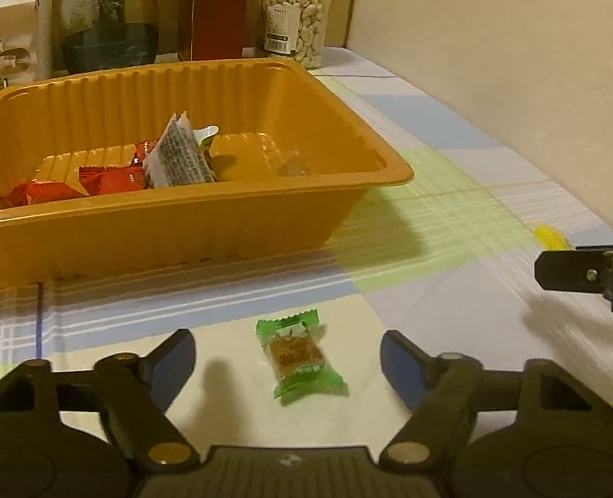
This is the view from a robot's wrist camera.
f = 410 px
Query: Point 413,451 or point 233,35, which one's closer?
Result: point 413,451
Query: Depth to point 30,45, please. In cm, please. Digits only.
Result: 31.5
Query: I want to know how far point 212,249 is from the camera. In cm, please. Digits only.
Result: 21.5
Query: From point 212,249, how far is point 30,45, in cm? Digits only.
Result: 33.3
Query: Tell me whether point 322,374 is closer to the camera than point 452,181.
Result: yes
